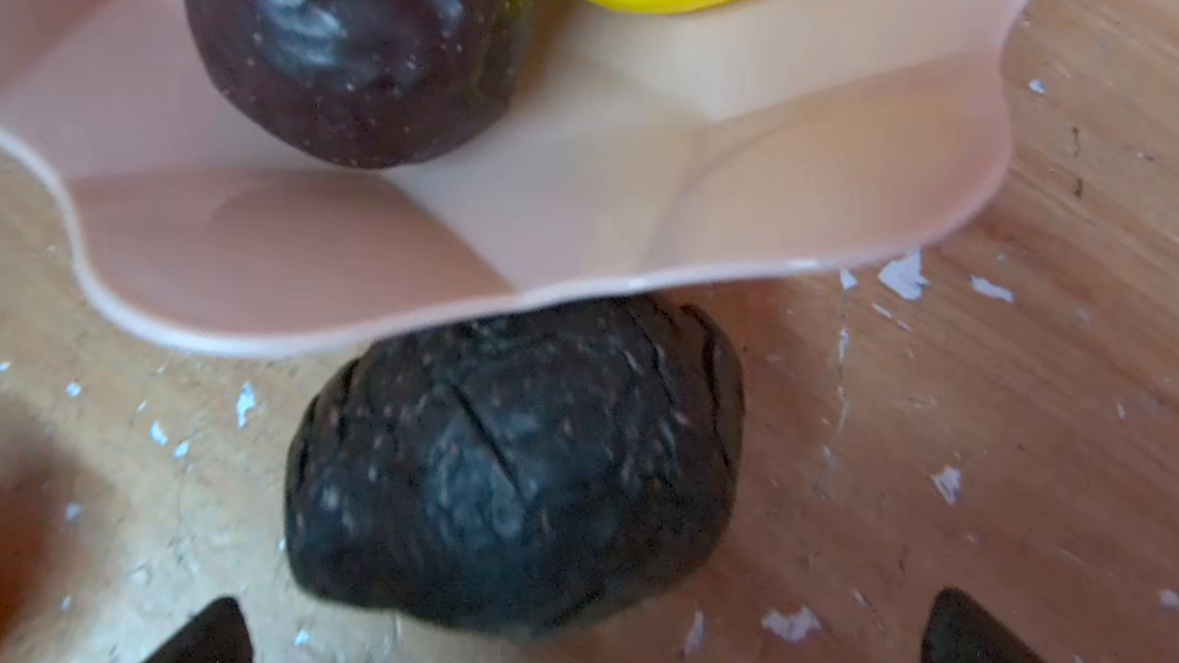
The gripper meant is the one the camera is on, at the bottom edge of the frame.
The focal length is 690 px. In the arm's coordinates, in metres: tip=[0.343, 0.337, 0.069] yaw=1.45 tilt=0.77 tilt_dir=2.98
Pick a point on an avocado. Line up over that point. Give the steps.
Avocado: at (511, 467)
Spot straight below the gripper: (594, 623)
Gap right in the picture ≈ -0.012 m
Gap up in the picture ≈ 0.020 m
Picture right, in the arm's axes = (cos(yaw), sin(yaw)) = (cos(1.45), sin(1.45)) = (0.121, 0.993)
Picture up, in the arm's axes = (-sin(yaw), cos(yaw)) = (-0.993, 0.121)
Move = gap right × picture right + gap up × picture up = -0.012 × (0.121, 0.993) + 0.020 × (-0.993, 0.121) = (-0.021, -0.009) m
Goal = tip + move = (0.343, 0.337) + (-0.021, -0.009) = (0.322, 0.328) m
Length of the move = √((-0.021)² + (-0.009)²) = 0.023 m
Lined up already (within 0.02 m)? 0.023 ≥ 0.02, so no
